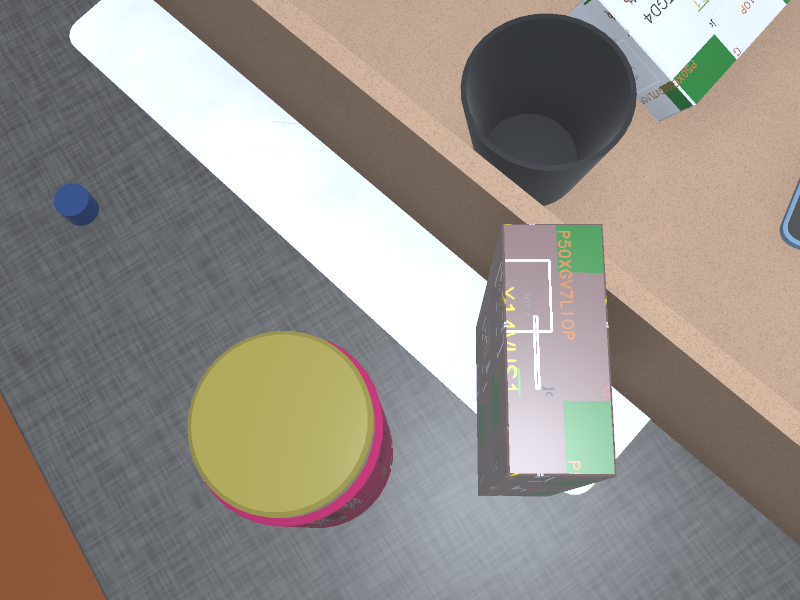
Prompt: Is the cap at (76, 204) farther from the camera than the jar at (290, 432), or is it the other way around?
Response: cap

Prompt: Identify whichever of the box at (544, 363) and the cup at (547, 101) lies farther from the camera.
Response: cup

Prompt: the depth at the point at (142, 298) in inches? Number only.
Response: 19.8

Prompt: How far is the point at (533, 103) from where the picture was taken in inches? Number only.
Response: 20.1

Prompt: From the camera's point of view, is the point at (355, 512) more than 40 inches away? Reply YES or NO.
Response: NO.

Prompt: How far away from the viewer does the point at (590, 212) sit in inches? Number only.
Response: 19.9

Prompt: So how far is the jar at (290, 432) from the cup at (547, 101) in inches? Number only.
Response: 10.8

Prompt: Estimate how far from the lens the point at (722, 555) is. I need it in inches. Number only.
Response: 17.9

